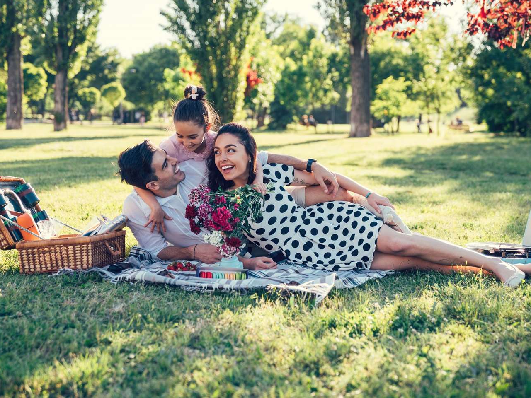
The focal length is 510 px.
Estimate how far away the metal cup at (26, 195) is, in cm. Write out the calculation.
Edge pixels: (19, 184), (35, 206)
True size ≈ 24.8 cm
Apparent size = √((35 − 19)² + (206 − 184)²) = 27 px
Distance from the camera = focal length × true size / apparent size = 510 × 24.8 / 27 = 468.4 cm
